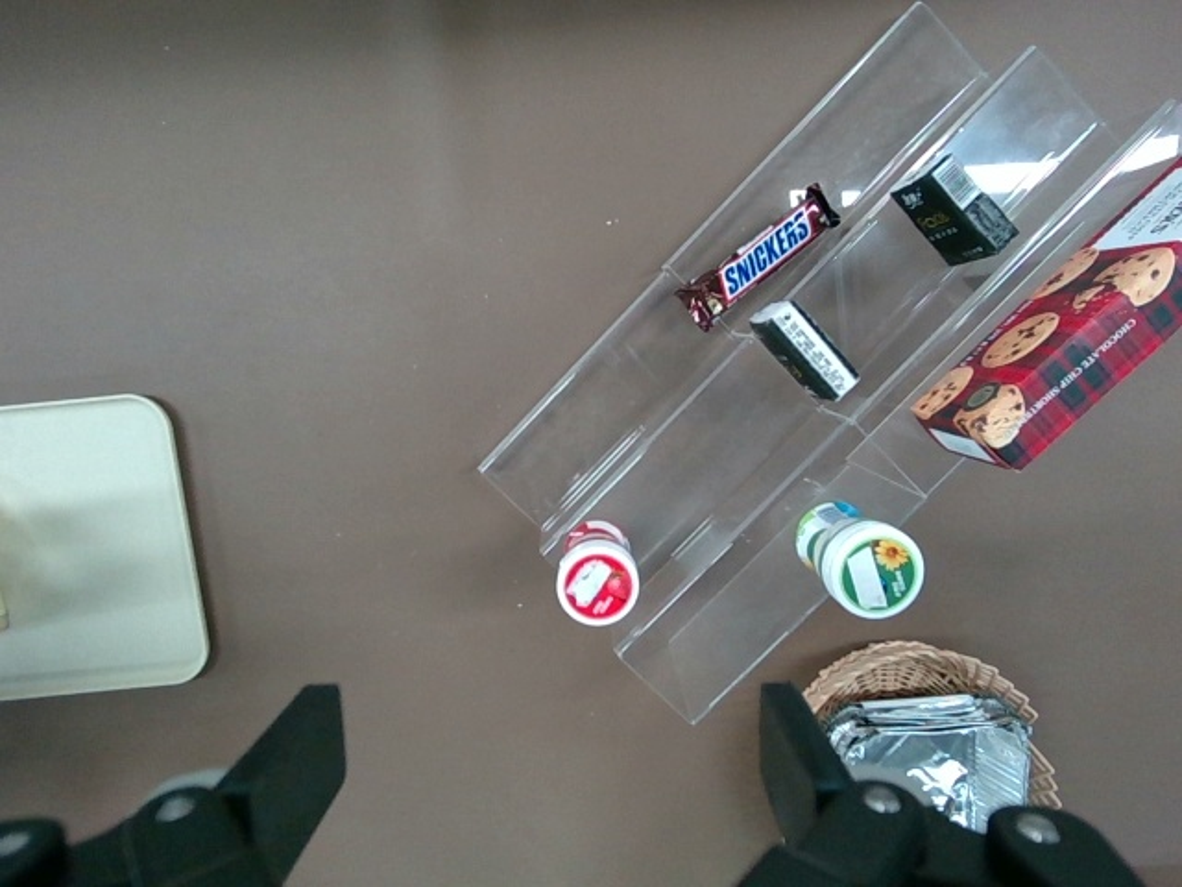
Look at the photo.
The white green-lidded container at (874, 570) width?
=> about 0.047 m
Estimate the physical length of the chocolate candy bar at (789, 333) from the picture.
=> about 0.072 m
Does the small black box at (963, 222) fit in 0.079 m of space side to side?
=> yes
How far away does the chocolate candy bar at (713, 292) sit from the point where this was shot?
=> about 0.518 m
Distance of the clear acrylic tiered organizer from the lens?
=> about 0.619 m
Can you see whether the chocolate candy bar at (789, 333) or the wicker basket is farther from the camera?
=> the wicker basket
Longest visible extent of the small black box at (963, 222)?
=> about 0.071 m
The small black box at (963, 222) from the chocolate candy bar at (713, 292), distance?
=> about 0.160 m
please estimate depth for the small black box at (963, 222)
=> about 0.455 m
